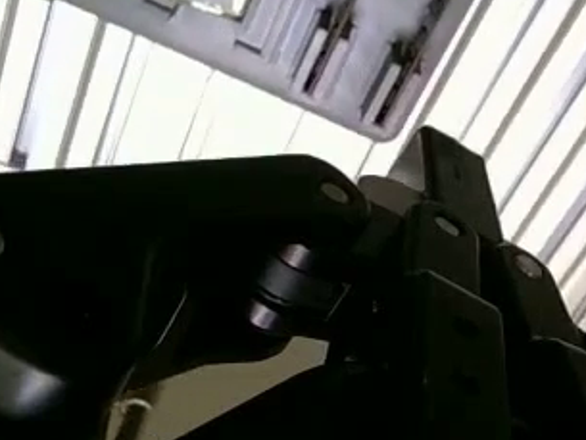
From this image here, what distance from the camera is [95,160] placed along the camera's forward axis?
40.9 centimetres

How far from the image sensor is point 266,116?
0.382m

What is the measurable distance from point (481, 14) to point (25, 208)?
0.295m

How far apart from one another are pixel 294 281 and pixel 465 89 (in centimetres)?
27.8

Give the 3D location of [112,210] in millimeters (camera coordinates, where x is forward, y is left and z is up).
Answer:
(91, 20, 1)

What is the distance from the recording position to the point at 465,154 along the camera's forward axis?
15.4cm

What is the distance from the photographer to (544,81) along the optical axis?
0.354 m

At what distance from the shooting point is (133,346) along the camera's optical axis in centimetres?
7.9

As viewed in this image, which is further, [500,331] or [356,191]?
[356,191]

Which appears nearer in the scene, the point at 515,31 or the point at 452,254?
the point at 452,254

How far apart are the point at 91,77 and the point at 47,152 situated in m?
0.051

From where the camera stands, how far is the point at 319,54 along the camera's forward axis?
334 mm

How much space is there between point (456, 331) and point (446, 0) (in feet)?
0.902

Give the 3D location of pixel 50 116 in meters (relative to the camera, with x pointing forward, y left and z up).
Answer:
(0.397, 0.119, 0.052)

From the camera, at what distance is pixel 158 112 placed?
0.388 meters

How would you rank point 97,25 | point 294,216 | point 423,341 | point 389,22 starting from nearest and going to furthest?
1. point 423,341
2. point 294,216
3. point 389,22
4. point 97,25

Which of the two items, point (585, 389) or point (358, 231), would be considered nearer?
point (585, 389)

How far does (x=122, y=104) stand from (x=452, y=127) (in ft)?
0.538

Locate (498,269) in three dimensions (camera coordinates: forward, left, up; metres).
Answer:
(0.118, -0.033, -0.008)

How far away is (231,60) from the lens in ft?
1.185

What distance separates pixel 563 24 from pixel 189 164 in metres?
0.285

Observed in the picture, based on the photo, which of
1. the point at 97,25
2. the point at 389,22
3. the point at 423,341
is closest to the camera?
the point at 423,341

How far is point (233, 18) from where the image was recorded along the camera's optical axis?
349 mm
